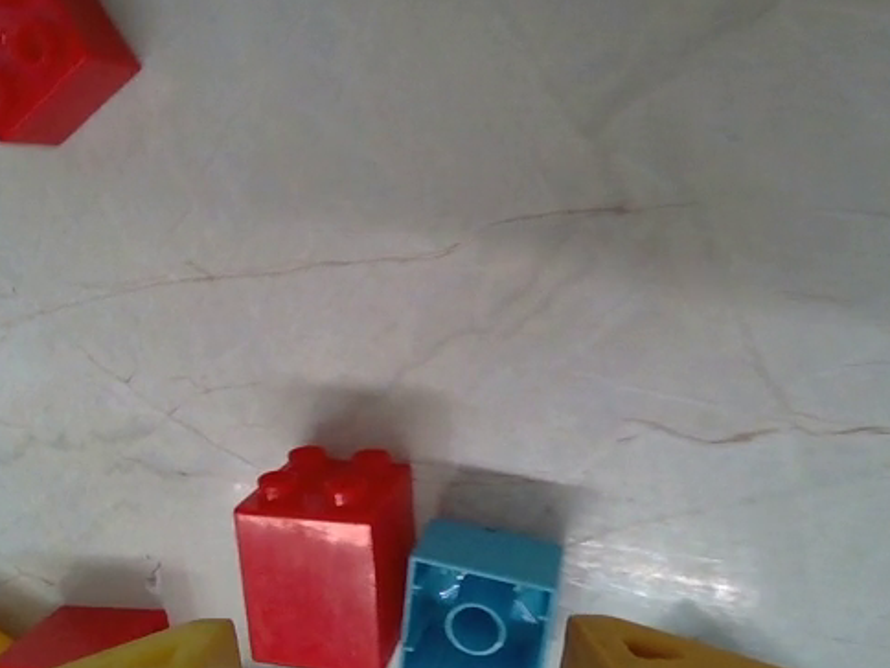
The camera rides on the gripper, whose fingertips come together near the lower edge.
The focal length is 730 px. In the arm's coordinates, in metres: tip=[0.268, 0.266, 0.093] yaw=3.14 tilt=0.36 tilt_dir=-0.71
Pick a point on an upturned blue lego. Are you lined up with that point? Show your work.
Upturned blue lego: at (480, 610)
Going straight down, the gripper lands at: (493, 460)
Offset right in the picture ≈ 0.000 m
Offset up in the picture ≈ -0.031 m
Picture right, in the arm's axes = (cos(yaw), sin(yaw)) = (cos(3.14), sin(3.14)) = (-1.000, 0.002)
Picture up, in the arm's axes = (-sin(yaw), cos(yaw)) = (-0.002, -1.000)
Move = offset right × picture right + offset up × picture up = 0.000 × (-1.000, 0.002) + (-0.031) × (-0.002, -1.000) = (0.000, 0.031) m
Goal = tip + move = (0.268, 0.266) + (0.000, 0.031) = (0.268, 0.297) m
Distance to move = √(0.000² + 0.031²) = 0.031 m
Lined up (within 0.02 m)? 0.031 ≥ 0.02, so no
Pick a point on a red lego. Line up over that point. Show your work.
Red lego: at (326, 558)
Going straight down, the gripper lands at: (493, 460)
Offset right in the picture ≈ -0.030 m
Offset up in the picture ≈ -0.014 m
Picture right, in the arm's axes = (cos(yaw), sin(yaw)) = (cos(3.14), sin(3.14)) = (-1.000, 0.002)
Picture up, in the arm's axes = (-sin(yaw), cos(yaw)) = (-0.002, -1.000)
Move = offset right × picture right + offset up × picture up = -0.030 × (-1.000, 0.002) + (-0.014) × (-0.002, -1.000) = (0.030, 0.014) m
Goal = tip + move = (0.268, 0.266) + (0.030, 0.014) = (0.298, 0.280) m
Distance to move = √(0.030² + 0.014²) = 0.033 m
Lined up to begin with (within 0.02 m)? 0.033 ≥ 0.02, so no
